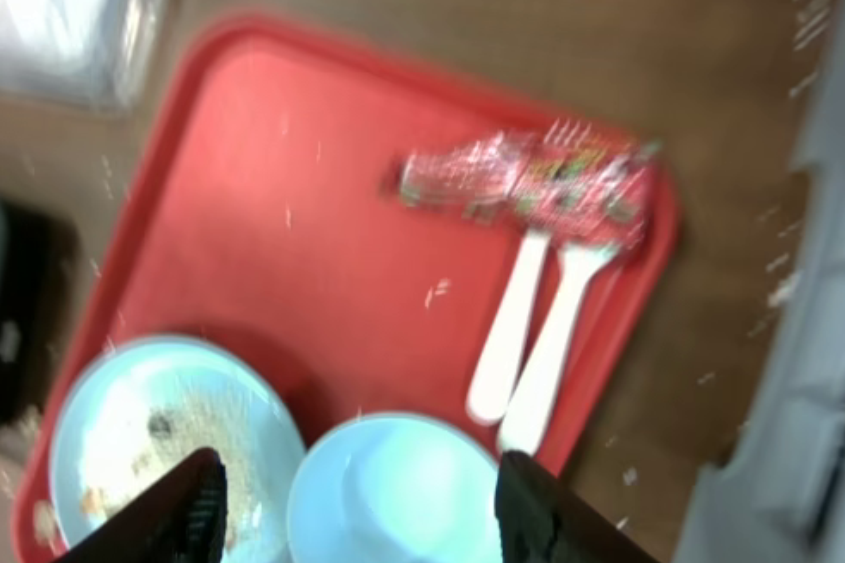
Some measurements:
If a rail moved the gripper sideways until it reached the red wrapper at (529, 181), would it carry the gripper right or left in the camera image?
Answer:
right
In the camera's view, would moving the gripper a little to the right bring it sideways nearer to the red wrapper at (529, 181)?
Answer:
yes
